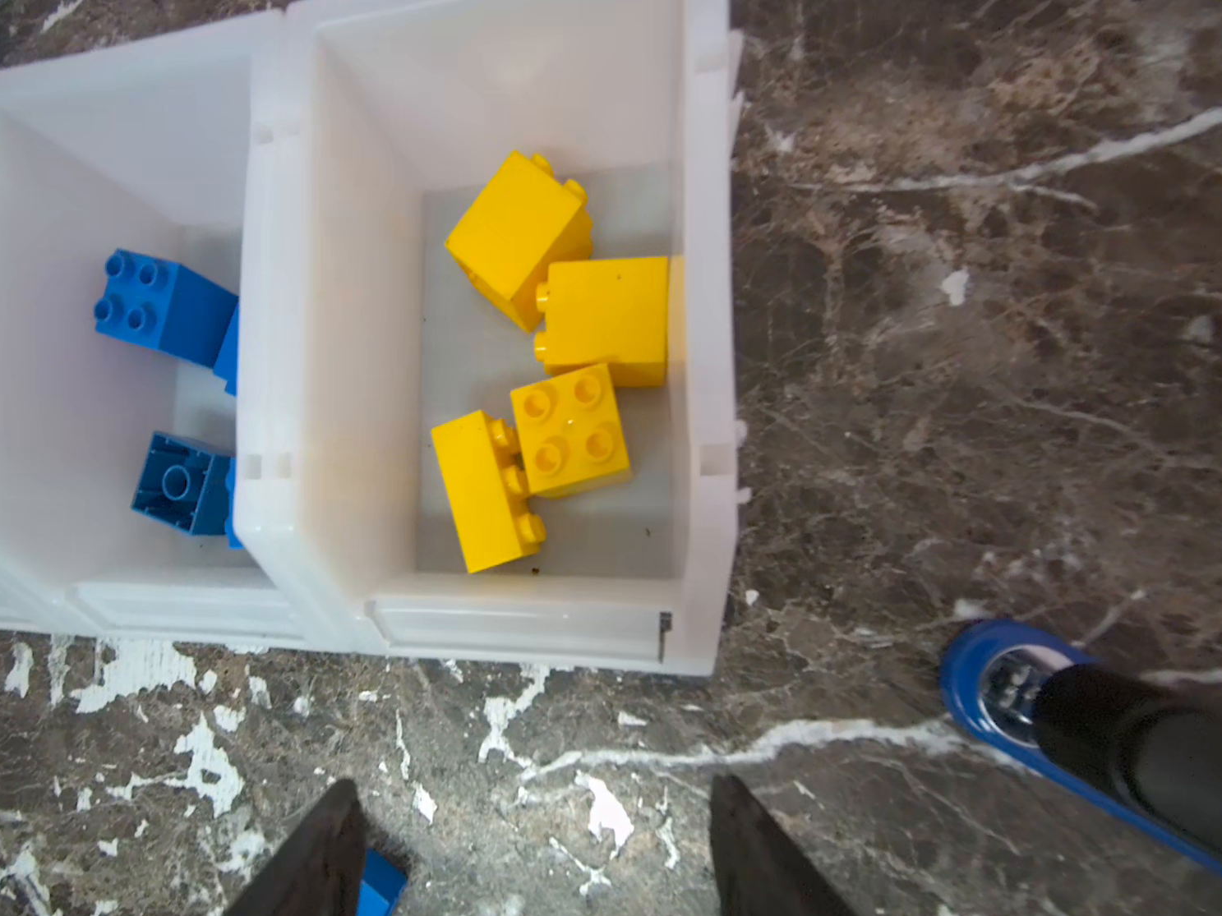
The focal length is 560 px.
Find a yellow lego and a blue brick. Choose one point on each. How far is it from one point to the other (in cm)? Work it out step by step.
Yellow lego: pixel (523, 227), depth ≈ 18.4 cm
Blue brick: pixel (167, 310), depth ≈ 20.7 cm
Gap across the image ≈ 13.5 cm
Depth gap = 20.7 - 18.4 = 2.3 cm
Total distance = sqrt(gap across the image^2 + depth gap^2) = sqrt(13.5^2 + 2.3^2) = 13.7 cm
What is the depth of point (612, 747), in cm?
20.2
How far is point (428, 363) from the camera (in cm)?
22.4
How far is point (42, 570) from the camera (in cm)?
19.6
